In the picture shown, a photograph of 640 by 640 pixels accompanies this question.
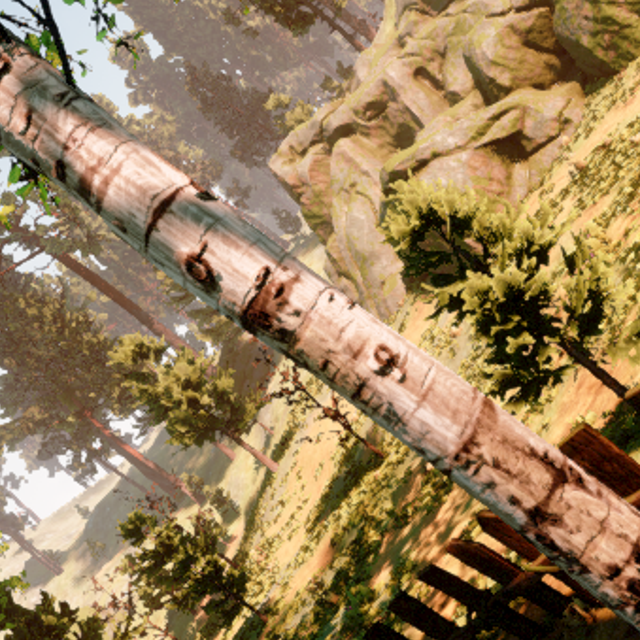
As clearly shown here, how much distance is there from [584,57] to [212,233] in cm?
2166

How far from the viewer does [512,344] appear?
5255 millimetres

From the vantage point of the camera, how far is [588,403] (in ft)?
29.4

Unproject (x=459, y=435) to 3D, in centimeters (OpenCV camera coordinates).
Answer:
(82, 68, 339)

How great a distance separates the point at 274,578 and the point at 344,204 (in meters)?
20.3

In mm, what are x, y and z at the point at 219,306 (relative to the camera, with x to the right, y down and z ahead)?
(-557, -56, 3530)

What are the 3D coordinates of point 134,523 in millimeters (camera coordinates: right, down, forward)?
(-7801, 8821, 25716)

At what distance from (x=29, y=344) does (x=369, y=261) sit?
42770 millimetres

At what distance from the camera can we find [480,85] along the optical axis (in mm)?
25128

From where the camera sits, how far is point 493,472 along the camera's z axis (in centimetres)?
339

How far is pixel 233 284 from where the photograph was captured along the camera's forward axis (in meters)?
3.41

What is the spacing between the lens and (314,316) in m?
3.40

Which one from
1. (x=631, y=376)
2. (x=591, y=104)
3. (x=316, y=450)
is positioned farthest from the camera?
(x=316, y=450)

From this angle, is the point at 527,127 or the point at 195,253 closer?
the point at 195,253

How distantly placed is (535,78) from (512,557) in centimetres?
2024

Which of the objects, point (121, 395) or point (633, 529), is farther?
point (121, 395)

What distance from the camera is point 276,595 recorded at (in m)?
20.3

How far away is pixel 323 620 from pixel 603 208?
38.1ft

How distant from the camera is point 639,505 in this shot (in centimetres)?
413

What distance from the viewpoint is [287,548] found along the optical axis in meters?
24.0

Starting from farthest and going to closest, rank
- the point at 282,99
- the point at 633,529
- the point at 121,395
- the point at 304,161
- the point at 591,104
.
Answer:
1. the point at 121,395
2. the point at 282,99
3. the point at 304,161
4. the point at 591,104
5. the point at 633,529

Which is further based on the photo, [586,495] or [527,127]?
[527,127]

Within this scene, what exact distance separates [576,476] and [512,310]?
2394 mm
